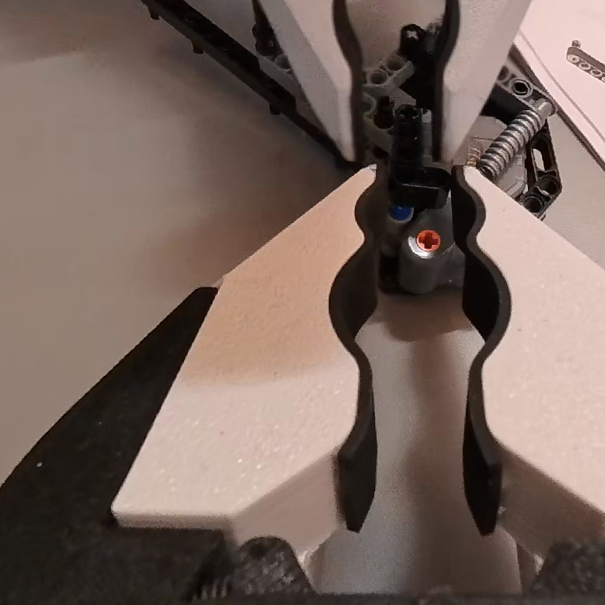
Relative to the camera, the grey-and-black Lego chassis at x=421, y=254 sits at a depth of 15.4 centimeters.
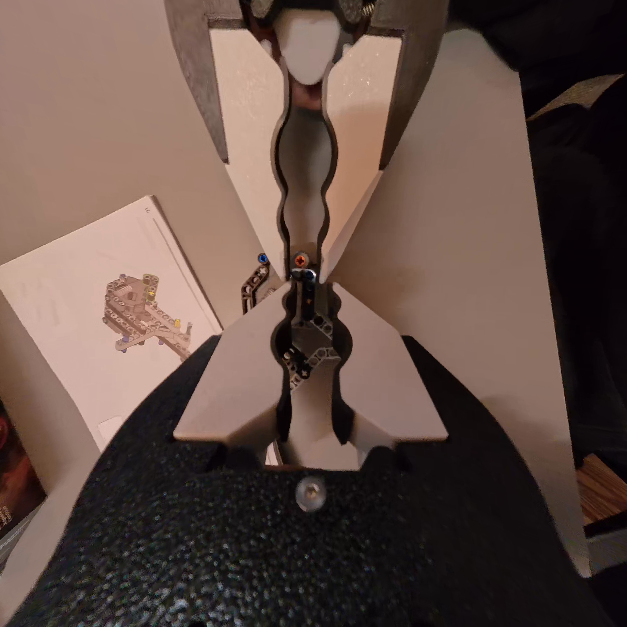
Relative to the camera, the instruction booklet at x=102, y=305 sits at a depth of 19.4 centimeters.
